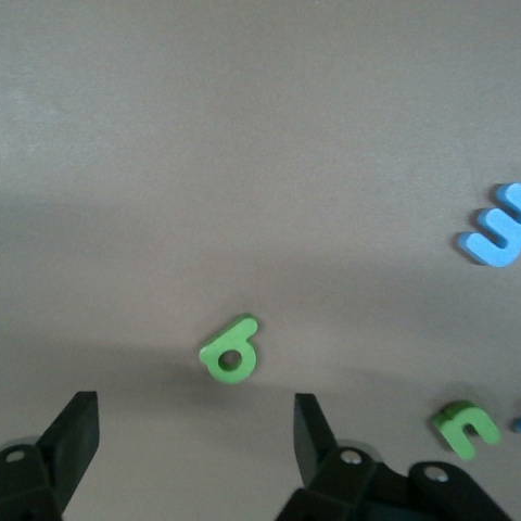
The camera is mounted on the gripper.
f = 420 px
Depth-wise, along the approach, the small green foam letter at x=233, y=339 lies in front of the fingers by 4cm.
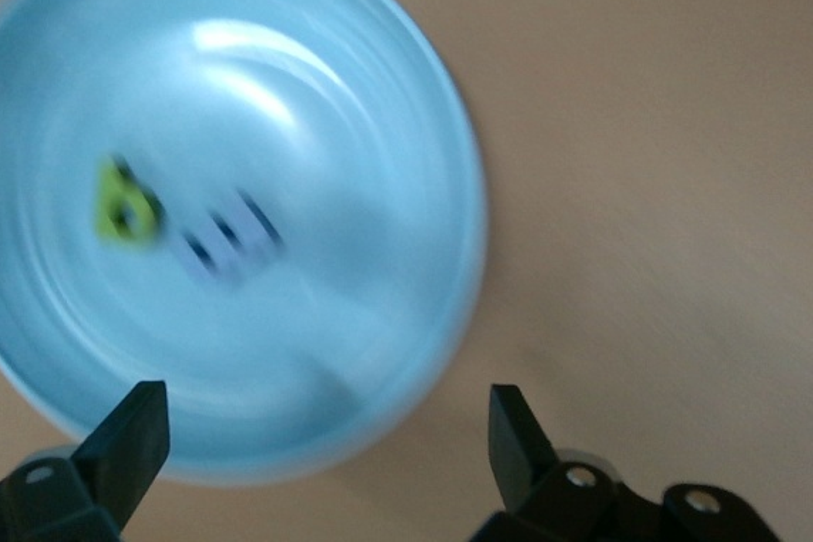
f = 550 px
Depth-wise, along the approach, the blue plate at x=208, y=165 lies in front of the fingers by 6cm.
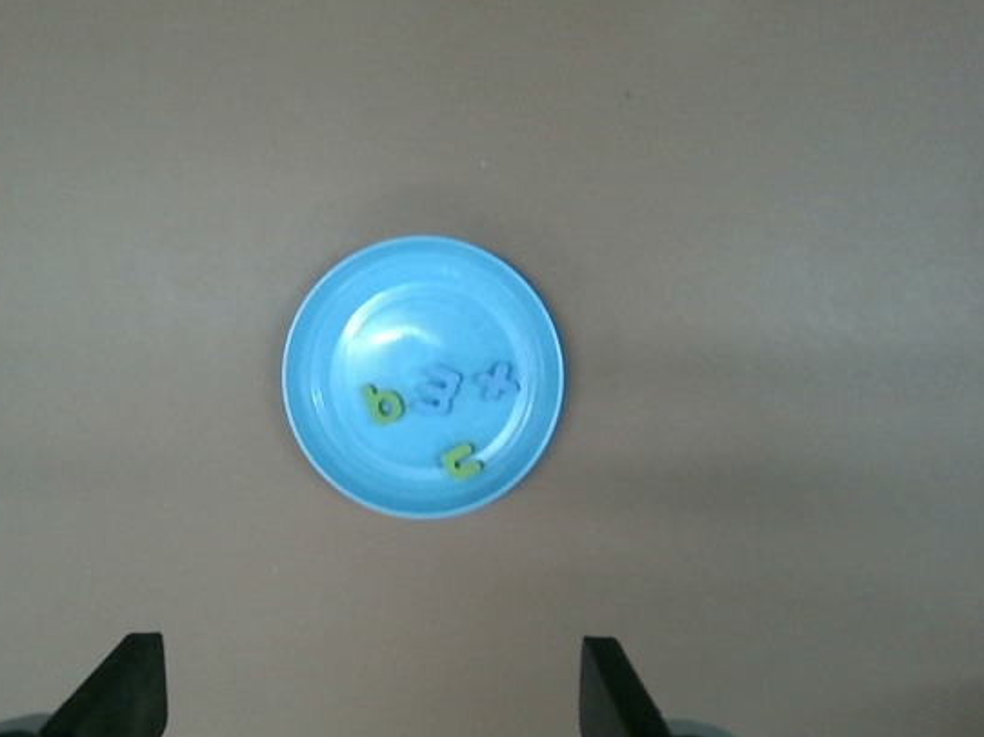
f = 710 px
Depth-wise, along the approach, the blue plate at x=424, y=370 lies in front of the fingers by 36cm.
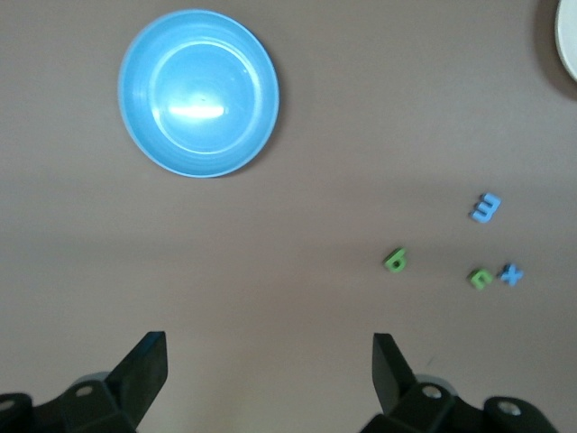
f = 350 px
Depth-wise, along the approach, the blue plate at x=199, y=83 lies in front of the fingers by 30cm.
